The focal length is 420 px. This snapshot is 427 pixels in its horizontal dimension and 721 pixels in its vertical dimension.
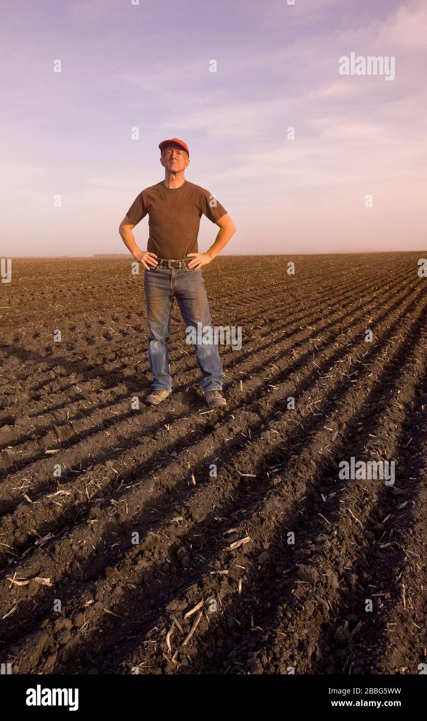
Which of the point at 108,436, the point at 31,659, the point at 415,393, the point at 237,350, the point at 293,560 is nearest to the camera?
the point at 31,659

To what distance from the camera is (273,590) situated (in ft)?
7.30

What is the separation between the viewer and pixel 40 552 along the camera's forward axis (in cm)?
247

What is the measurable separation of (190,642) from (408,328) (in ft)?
25.2

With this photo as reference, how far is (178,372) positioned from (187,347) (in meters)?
1.35

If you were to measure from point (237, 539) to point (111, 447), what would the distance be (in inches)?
61.8

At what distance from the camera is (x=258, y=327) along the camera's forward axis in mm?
8297

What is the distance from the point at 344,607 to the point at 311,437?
176cm

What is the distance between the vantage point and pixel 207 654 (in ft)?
6.24

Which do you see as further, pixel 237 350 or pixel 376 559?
pixel 237 350

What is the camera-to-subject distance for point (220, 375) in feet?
14.6

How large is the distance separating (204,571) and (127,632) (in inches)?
18.9

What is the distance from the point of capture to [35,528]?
9.00 ft

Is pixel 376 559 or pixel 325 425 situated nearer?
pixel 376 559

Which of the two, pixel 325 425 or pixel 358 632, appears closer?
pixel 358 632

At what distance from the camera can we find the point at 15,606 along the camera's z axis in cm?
217

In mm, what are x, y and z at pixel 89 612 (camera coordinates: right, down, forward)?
(-614, 1250, 2096)

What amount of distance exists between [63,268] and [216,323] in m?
18.7

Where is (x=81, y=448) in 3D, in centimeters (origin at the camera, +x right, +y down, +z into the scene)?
(-112, 75, 357)

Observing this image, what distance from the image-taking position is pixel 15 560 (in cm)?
248

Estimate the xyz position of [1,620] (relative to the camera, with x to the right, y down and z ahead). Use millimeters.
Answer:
(-1055, 1296, 2107)

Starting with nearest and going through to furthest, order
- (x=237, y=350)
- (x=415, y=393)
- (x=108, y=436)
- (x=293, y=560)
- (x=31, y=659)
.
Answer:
1. (x=31, y=659)
2. (x=293, y=560)
3. (x=108, y=436)
4. (x=415, y=393)
5. (x=237, y=350)

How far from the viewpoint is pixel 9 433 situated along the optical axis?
3.89 meters
